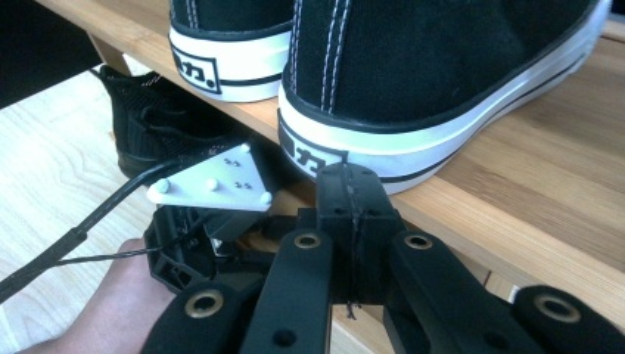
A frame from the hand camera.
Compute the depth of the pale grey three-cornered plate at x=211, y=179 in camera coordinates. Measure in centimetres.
The pale grey three-cornered plate at x=211, y=179 sits about 17.3 centimetres away.

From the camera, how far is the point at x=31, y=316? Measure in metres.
The depth is 0.272 metres.

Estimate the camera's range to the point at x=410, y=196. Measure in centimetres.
Its depth is about 12.3 centimetres.

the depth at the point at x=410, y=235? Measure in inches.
Around 2.9 inches.

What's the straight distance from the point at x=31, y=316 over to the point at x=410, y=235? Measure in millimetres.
Somewhere around 345 millimetres.

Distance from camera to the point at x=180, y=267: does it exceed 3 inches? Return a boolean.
true

